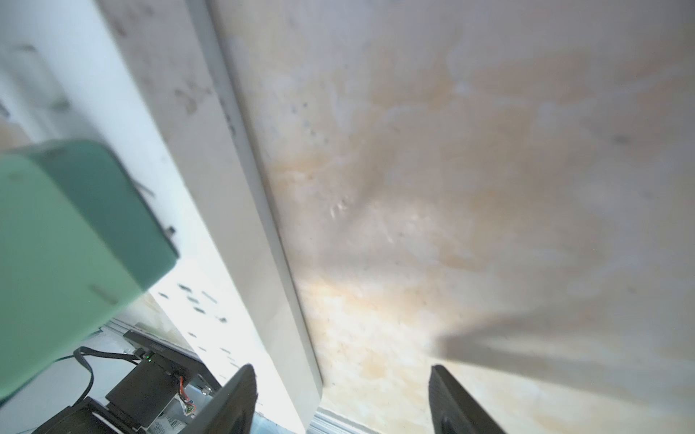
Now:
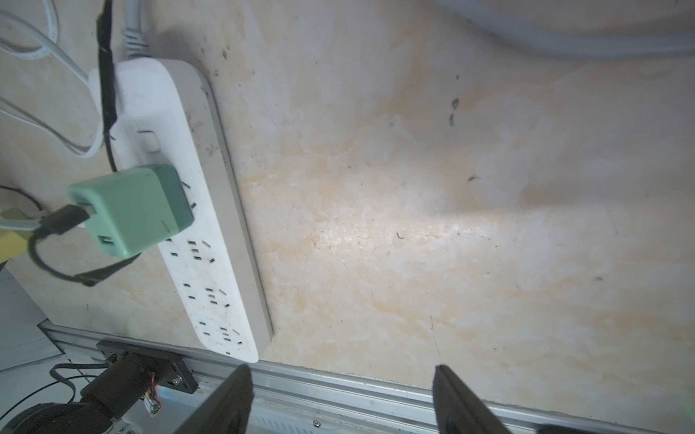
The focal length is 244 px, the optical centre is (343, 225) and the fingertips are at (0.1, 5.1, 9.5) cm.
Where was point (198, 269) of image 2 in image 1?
[203, 321]
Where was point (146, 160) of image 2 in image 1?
[53, 127]
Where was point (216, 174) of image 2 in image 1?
[209, 156]
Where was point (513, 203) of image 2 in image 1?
out of view
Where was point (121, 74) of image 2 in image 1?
out of view
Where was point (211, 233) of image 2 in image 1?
[214, 280]
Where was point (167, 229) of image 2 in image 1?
[111, 300]
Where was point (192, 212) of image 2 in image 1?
[171, 243]
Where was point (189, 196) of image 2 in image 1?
[157, 211]
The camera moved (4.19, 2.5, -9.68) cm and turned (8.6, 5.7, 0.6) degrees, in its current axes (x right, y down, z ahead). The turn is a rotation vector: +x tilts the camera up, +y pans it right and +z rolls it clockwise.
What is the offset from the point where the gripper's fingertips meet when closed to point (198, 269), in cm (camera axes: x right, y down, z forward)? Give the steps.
In image 1: (203, 321)
Lens distortion: small
Corrected for the turn = (203, 321) rotated by (-8.6, -5.7, -0.6) degrees = (157, 377)
Disparity in y = 377 - 269 = 108 px
Pixels from centre = 377 - 225 = 152 px
Depth = (focal length · move down - pixels from centre · move ahead) / disparity = (244 · 2.5 - 152 · (-9.68)) / 108 = (610 - (-1471.36)) / 108 = 2081.36 / 108 = 19.3 cm
Right of the camera ≈ -11.5 cm
Down from the camera ≈ 3.2 cm
Offset = (right, down, depth) - fingertips = (-11.5, 3.2, 19.3) - (0.1, 5.1, 9.5) = (-11.6, -1.9, 9.8) cm
Between the fingers? no
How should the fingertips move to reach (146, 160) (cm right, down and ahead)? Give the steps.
In image 1: (53, 127)
Lens distortion: small
Corrected for the turn = (53, 127) rotated by (-8.6, -5.7, -0.6) degrees = (3, 161)
Disparity in x = 3 - 146 = -143 px
Pixels from centre = 3 - 343 = -340 px
Depth = (focal length · move right - pixels from centre · move ahead) / disparity = (244 · 4.19 - (-340) · (-9.68)) / (-143) = (1022.36 - 3291.2) / (-143) = -2268.84 / (-143) = 15.9 cm
Right of the camera ≈ -12.9 cm
Down from the camera ≈ -4.0 cm
Offset = (right, down, depth) - fingertips = (-12.9, -4.0, 15.9) - (0.1, 5.1, 9.5) = (-13.0, -9.1, 6.4) cm
Between the fingers? no
